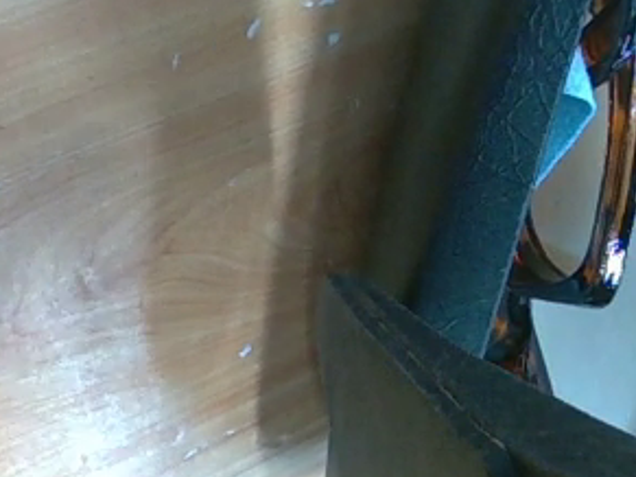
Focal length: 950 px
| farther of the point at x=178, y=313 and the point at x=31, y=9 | the point at x=178, y=313 |
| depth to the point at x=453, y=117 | 147 mm |
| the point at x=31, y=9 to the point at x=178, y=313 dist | 70 mm |
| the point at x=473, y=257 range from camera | 152 mm |
